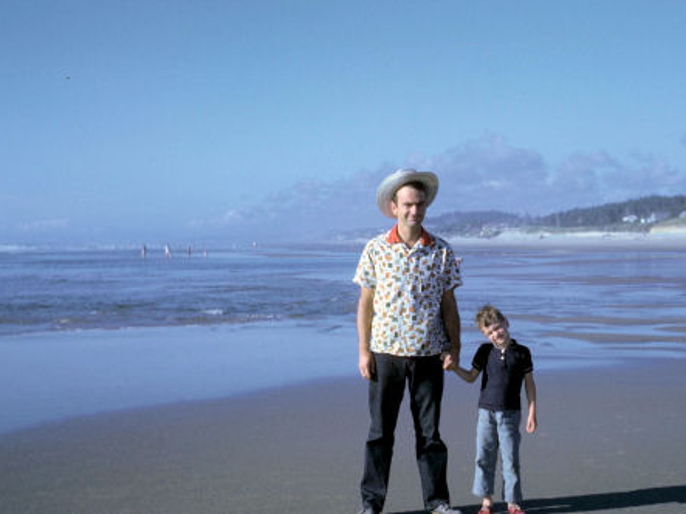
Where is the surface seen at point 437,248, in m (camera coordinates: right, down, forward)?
(0.57, -0.05, 4.38)

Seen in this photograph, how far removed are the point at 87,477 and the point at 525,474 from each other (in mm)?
3042

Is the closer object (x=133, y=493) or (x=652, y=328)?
(x=133, y=493)

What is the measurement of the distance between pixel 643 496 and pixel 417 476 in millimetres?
1505

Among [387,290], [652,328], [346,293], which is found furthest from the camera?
[346,293]

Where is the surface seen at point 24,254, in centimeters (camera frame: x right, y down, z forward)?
(-2905, -17, 6909)

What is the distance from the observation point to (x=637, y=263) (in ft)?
122

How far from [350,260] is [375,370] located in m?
46.5

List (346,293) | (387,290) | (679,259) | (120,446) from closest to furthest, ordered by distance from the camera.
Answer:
(387,290) < (120,446) < (346,293) < (679,259)

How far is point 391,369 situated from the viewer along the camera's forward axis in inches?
171

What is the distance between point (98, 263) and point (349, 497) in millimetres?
44726

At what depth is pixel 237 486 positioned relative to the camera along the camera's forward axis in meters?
4.88

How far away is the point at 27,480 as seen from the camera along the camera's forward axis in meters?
5.12

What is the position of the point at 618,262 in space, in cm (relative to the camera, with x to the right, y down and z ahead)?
(1502, 29, 3933)

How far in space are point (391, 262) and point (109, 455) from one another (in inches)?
113

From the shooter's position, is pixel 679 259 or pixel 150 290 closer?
pixel 150 290

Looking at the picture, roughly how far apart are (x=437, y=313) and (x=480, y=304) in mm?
13784

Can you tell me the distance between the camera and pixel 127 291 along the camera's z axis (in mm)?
23137

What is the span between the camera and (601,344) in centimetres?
1070

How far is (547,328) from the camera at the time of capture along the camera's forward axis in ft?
41.7

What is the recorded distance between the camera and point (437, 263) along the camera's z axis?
14.2 feet

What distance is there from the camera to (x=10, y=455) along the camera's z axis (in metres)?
5.70

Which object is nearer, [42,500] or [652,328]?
[42,500]
